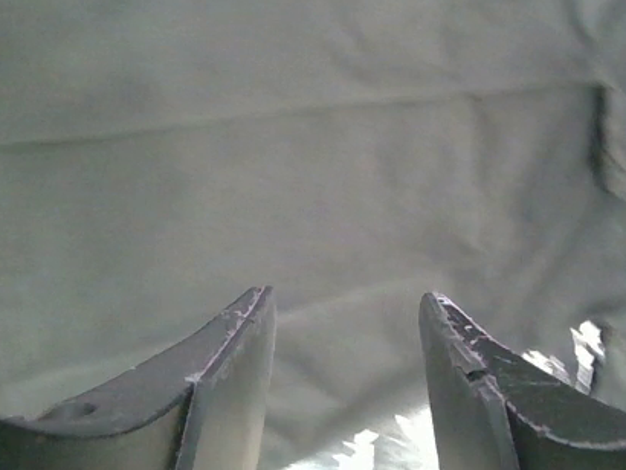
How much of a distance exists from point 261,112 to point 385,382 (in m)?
0.173

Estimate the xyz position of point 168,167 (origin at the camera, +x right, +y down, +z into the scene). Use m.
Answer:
(-0.066, -0.031, 0.279)

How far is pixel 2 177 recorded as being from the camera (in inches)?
9.97

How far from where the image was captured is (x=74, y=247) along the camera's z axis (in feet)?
0.884

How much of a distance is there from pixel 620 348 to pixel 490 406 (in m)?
0.417

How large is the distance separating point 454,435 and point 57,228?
0.214 m

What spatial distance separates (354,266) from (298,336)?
49 mm

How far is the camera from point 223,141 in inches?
11.25

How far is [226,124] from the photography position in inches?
11.21

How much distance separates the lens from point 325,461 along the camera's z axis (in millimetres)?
347

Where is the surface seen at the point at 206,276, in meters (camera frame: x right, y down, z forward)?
(-0.052, 0.020, 0.296)

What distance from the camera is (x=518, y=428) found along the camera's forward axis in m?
0.067

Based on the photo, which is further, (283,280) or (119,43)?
(283,280)

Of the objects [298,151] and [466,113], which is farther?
[466,113]

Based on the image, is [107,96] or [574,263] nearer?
[107,96]

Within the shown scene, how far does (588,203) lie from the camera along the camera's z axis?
0.390m

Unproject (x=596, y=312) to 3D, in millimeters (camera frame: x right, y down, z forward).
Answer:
(204, 56, 415)

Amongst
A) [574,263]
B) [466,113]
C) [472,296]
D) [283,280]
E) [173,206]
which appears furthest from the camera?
[574,263]

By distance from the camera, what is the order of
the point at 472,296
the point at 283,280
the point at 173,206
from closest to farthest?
the point at 173,206 → the point at 283,280 → the point at 472,296

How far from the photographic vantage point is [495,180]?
1.162ft

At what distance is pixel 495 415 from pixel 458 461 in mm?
29

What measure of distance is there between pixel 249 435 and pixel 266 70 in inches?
7.99

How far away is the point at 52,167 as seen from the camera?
260mm
